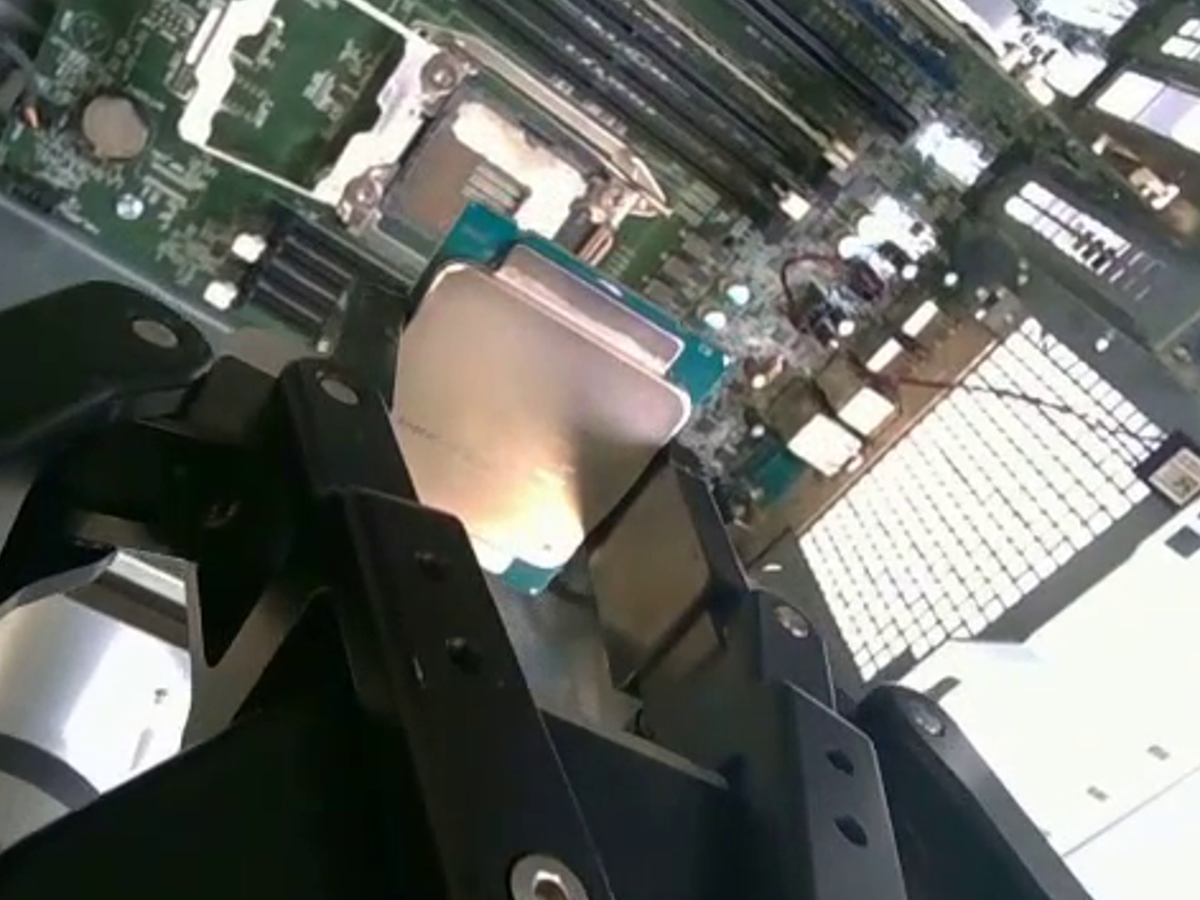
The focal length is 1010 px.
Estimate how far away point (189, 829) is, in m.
0.065
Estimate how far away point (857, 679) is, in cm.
31.9
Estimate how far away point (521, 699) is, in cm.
7.7
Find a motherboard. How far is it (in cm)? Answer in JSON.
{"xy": [732, 67], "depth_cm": 32.2}
